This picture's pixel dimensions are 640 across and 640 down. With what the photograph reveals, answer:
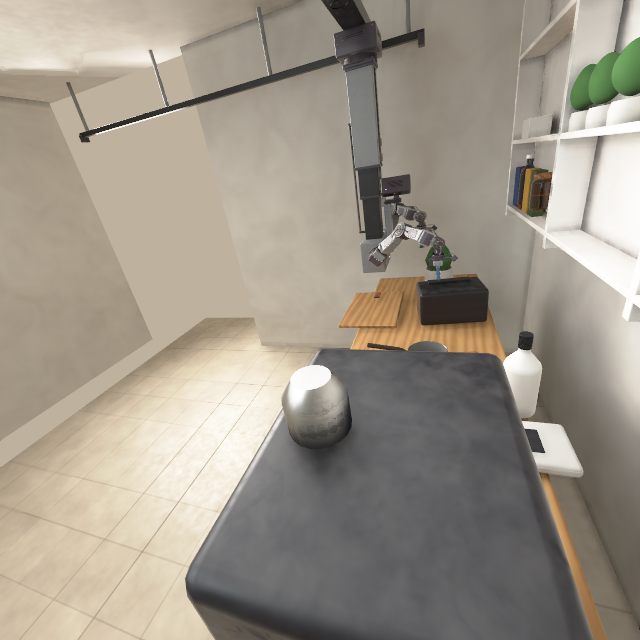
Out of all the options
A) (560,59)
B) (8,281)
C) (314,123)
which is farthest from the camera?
(8,281)

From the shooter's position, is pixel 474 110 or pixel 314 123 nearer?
pixel 474 110

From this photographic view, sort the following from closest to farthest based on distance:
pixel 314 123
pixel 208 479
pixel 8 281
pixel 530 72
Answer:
pixel 530 72 → pixel 208 479 → pixel 314 123 → pixel 8 281

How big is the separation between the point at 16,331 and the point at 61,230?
1143 millimetres

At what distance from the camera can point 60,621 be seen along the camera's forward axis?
60.14 inches

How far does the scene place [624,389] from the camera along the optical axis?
1288 mm

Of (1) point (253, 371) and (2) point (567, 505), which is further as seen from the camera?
(1) point (253, 371)

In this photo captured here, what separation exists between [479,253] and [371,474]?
8.628ft

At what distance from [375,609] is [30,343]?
4.079 metres

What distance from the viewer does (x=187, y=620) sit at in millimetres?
1451

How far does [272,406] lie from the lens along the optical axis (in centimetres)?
273.0

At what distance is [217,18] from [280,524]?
10.244 feet

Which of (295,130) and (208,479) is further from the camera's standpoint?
(295,130)

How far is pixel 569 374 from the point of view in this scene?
1.812 m

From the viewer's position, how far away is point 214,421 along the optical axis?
2.672 metres

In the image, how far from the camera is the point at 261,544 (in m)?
0.343

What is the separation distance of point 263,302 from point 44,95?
2.919 meters

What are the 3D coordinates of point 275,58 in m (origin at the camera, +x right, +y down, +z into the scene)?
(-0.341, -2.004, 2.411)

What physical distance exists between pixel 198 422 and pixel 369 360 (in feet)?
8.163

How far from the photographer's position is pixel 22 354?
120.54 inches

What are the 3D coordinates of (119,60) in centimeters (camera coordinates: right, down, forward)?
(-167.5, -216.8, 262.8)

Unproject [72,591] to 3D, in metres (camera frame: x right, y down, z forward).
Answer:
(-1.291, 1.417, 1.641)

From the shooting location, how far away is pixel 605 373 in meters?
1.431
